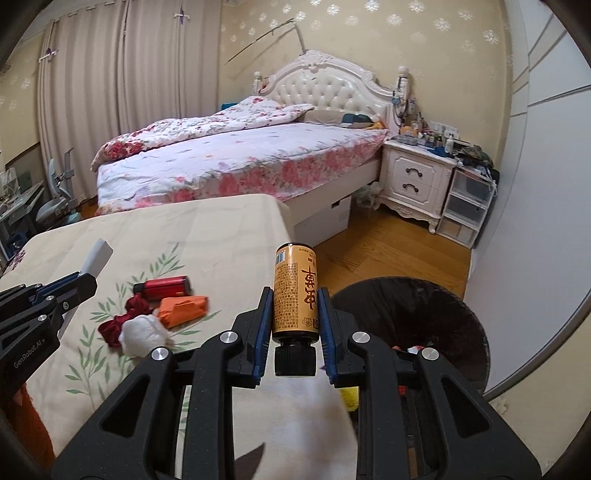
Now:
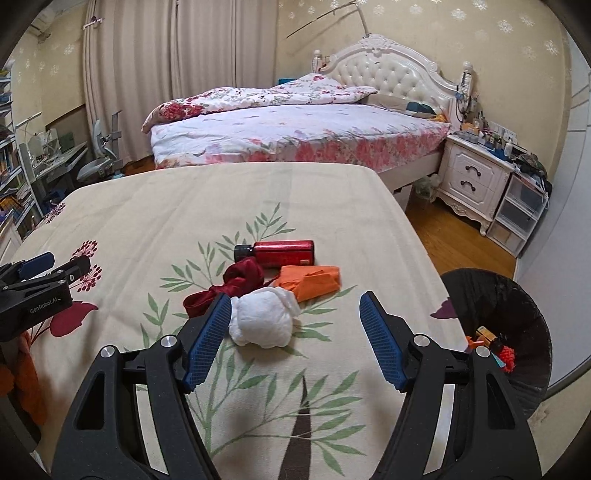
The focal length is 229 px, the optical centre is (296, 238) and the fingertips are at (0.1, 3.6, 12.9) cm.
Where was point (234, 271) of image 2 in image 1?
[129, 305]
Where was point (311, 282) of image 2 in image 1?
[179, 310]
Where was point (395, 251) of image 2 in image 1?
[264, 275]
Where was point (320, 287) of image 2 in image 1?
[187, 313]
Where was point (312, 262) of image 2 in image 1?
[188, 293]
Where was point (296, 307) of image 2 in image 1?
[164, 329]
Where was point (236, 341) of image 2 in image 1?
[126, 354]
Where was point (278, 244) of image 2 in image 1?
[161, 281]
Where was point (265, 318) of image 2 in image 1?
[138, 337]
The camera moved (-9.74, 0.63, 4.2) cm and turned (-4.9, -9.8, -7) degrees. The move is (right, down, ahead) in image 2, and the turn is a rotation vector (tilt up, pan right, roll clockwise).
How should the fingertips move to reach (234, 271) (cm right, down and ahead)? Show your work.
In image 1: (129, 305)
Lens distortion: too large to triangulate
Depth by eye ~ 17.5 cm
Right of the camera ~ -4.8 cm
Down from the camera ~ 2.7 cm
Offset = (right, down, depth) - fingertips = (-4.8, 2.7, 17.5) - (0.1, 3.6, 12.9) = (-4.9, -0.9, 4.6) cm
Between the fingers? no
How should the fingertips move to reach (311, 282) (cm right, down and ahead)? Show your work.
In image 1: (179, 310)
Lens distortion: too large to triangulate
Depth by eye ~ 17.7 cm
Right of the camera = (x - centre x) * depth / focal length = (311 - 296) * 17.7 / 229 = 1.2 cm
Down from the camera = (y - centre y) * depth / focal length = (282 - 238) * 17.7 / 229 = 3.4 cm
Offset = (right, down, depth) - fingertips = (1.2, 3.4, 17.7) - (0.1, 3.6, 12.9) = (1.1, -0.2, 4.8) cm
Between the fingers? no
